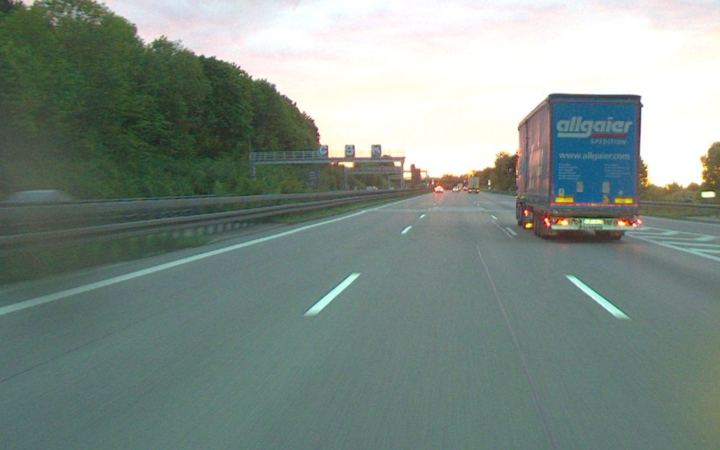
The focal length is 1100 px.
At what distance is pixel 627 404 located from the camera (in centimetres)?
761

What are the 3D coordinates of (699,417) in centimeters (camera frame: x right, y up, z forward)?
(225, -123, 716)

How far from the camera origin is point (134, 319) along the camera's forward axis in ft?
42.3

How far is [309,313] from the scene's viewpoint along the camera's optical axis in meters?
13.4

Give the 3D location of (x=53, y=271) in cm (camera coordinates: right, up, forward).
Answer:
(-553, -80, 2076)

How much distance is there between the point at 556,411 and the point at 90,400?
328cm

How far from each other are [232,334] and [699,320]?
528 cm

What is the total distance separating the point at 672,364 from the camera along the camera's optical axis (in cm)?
942

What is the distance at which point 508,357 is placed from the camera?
9814mm

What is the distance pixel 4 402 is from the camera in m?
8.05

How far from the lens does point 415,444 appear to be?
652 centimetres

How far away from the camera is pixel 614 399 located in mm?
7797

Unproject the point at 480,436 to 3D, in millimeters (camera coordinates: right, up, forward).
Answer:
(744, -1243, 6763)

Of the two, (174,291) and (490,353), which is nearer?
(490,353)

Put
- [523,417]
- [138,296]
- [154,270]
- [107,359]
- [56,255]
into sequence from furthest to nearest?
[56,255] > [154,270] > [138,296] > [107,359] > [523,417]

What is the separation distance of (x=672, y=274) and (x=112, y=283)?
31.0 feet

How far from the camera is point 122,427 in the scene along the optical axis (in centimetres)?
710

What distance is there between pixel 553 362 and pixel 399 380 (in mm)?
1569

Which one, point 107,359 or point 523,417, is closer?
point 523,417

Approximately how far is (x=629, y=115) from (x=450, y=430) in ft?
77.0

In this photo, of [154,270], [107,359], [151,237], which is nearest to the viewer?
[107,359]

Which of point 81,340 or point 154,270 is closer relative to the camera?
point 81,340

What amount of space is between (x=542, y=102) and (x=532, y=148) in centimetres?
393
